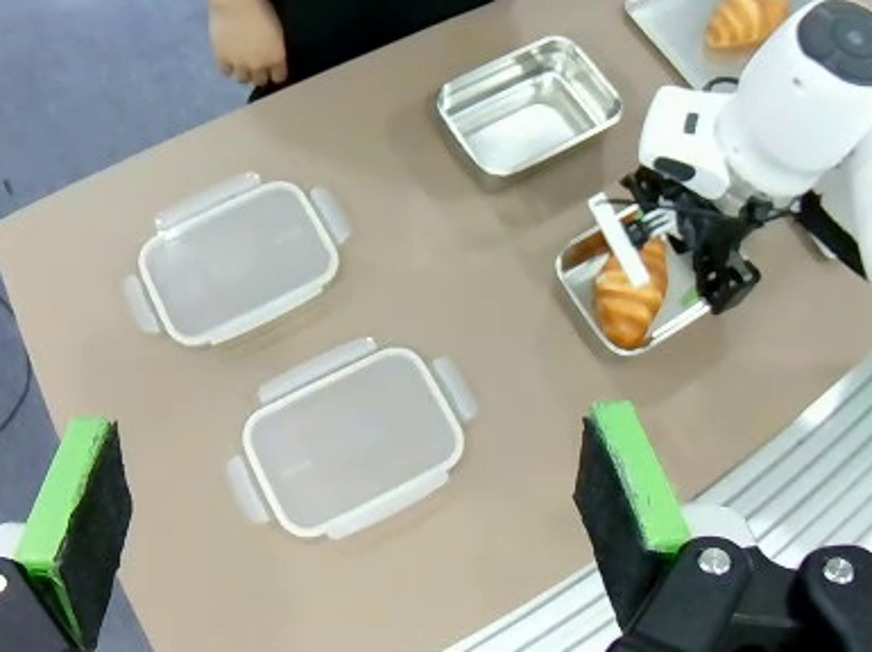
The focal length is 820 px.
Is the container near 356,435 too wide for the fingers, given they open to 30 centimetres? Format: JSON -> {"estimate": false}
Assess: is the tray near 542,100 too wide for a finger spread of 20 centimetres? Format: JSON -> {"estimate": false}
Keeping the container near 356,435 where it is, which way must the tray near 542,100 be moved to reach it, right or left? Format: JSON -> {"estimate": "left"}
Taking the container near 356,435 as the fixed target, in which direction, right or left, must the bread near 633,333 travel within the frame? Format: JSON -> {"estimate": "left"}
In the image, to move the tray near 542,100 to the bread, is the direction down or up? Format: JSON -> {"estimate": "down"}
